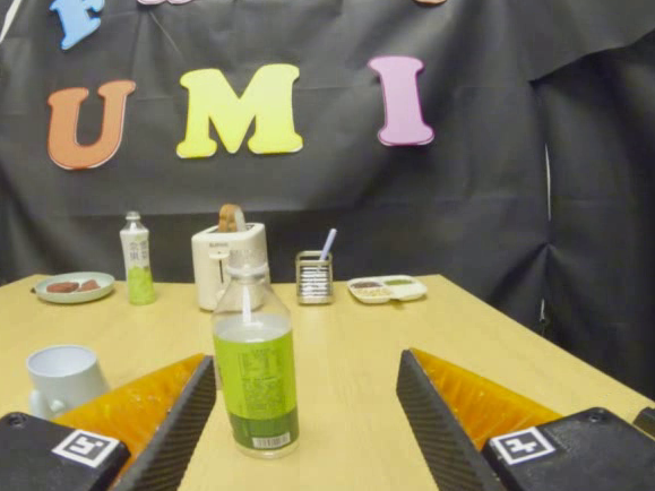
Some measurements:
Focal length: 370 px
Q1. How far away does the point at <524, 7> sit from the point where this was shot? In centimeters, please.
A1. Approximately 76.4 cm.

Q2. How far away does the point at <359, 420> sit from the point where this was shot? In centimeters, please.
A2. Approximately 32.3 cm.

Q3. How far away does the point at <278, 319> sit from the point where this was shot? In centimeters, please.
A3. Approximately 24.7 cm.

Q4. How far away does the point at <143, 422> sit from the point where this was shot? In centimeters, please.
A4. Approximately 9.1 cm.

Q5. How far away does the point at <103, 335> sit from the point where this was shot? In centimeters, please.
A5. Approximately 49.8 cm.

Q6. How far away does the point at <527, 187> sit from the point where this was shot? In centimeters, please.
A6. Approximately 92.2 cm.

